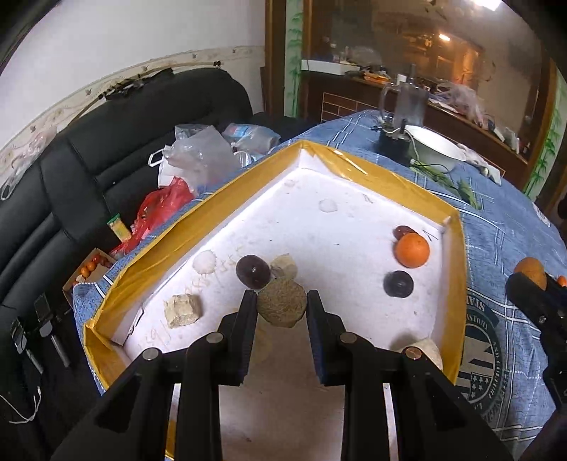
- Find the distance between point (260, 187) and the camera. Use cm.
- It's 23.6 centimetres away.
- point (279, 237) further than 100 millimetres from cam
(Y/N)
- Y.
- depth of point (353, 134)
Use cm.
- Point (353, 134) sits about 39.7 centimetres away.
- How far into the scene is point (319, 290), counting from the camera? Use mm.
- About 173 millimetres.
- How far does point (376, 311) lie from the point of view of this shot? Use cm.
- Somewhere near 16.2 centimetres.
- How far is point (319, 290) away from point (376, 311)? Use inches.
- Around 2.0 inches.
